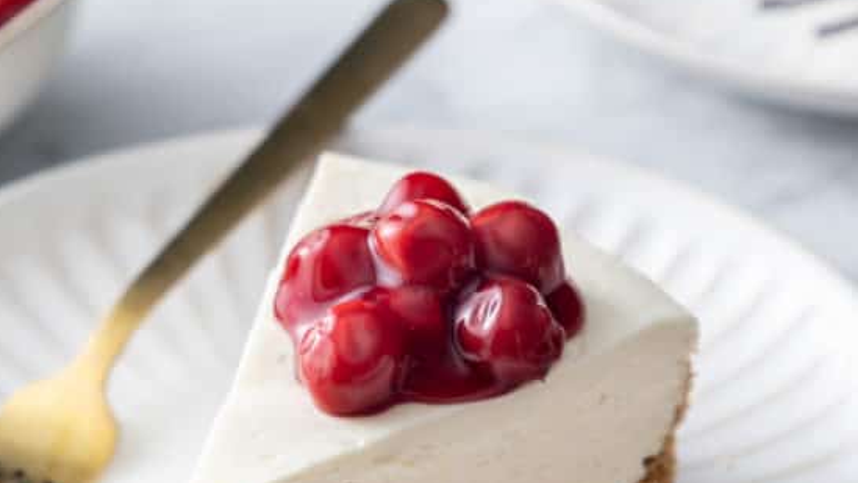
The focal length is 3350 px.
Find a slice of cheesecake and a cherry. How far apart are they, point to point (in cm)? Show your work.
Slice of cheesecake: at (419, 435), depth ≈ 59.0 cm
Cherry: at (352, 355), depth ≈ 57.9 cm
Offset in the image plane ≈ 1.9 cm
Depth offset = 59.0 - 57.9 = 1.1 cm
Straight-line distance = sqrt(offset in the image plane^2 + depth offset^2) = sqrt(1.9^2 + 1.1^2) = 2.2 cm
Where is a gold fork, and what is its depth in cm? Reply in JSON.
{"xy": [77, 400], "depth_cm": 64.3}
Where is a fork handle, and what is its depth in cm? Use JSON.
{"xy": [275, 158], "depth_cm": 68.6}
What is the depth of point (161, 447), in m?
0.638
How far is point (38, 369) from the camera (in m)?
0.657
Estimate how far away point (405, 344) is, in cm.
58.5
